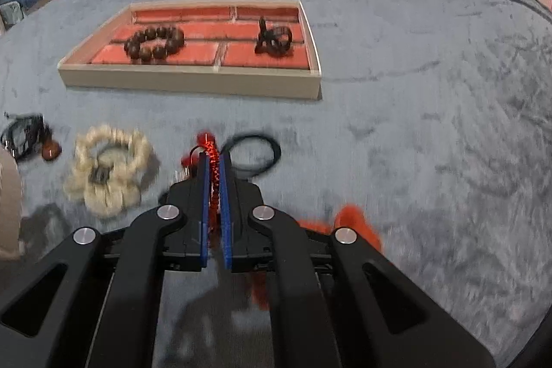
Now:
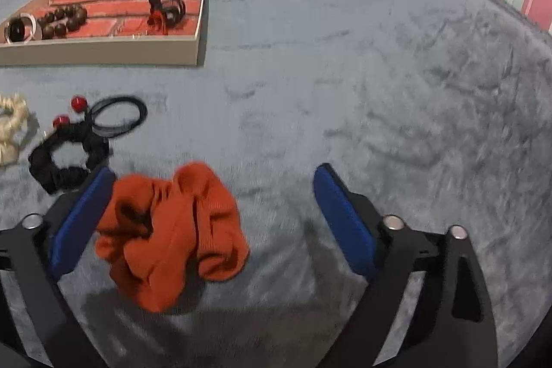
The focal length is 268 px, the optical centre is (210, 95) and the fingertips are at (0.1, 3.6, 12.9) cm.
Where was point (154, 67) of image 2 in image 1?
[274, 100]
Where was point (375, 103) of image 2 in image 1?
[470, 137]
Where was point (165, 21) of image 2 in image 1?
[275, 50]
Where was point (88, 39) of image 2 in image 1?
[205, 69]
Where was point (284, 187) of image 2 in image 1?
[409, 221]
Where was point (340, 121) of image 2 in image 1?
[446, 156]
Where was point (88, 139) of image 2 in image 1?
[232, 180]
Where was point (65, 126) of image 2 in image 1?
[200, 166]
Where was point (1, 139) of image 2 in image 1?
[122, 180]
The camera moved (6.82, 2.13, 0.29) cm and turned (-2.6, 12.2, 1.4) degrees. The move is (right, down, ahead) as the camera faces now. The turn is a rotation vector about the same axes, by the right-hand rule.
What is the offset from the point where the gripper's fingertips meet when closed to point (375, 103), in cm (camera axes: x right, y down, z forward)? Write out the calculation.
In image 1: (470, 137)
Lens distortion: too large to triangulate
Depth by eye ≈ 23.4 cm
Right of the camera ≈ 16.8 cm
Down from the camera ≈ 0.8 cm
From the fingertips = (right, down, depth) − fingertips = (16.8, 0.8, 23.4) − (0.1, 3.6, 12.9) = (16.7, -2.8, 10.5) cm
Between the fingers? no
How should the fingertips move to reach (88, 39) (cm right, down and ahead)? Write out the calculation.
In image 1: (205, 69)
Lens distortion: too large to triangulate
Depth by eye ≈ 26.1 cm
Right of the camera ≈ -13.1 cm
Down from the camera ≈ -6.0 cm
From the fingertips = (right, down, depth) − fingertips = (-13.1, -6.0, 26.1) − (0.1, 3.6, 12.9) = (-13.2, -9.6, 13.2) cm
Between the fingers? no
